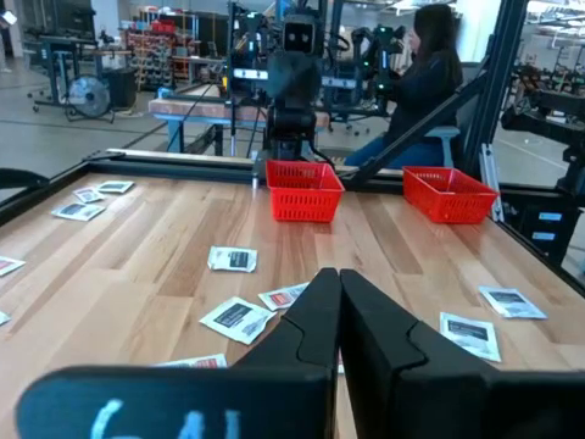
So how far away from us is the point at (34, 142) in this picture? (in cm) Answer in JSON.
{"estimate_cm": 349.3}
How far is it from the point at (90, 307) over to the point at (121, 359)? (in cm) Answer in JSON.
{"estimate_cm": 8.6}
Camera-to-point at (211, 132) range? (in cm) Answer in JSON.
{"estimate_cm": 234.6}
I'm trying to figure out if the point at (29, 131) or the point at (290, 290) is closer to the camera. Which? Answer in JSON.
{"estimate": "point at (290, 290)"}
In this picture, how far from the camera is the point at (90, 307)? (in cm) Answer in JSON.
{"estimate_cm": 38.7}
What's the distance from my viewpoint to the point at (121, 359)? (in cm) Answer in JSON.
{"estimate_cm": 32.8}
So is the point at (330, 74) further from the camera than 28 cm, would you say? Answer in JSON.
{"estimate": true}
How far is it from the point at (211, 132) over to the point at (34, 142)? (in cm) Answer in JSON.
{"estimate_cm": 210.9}
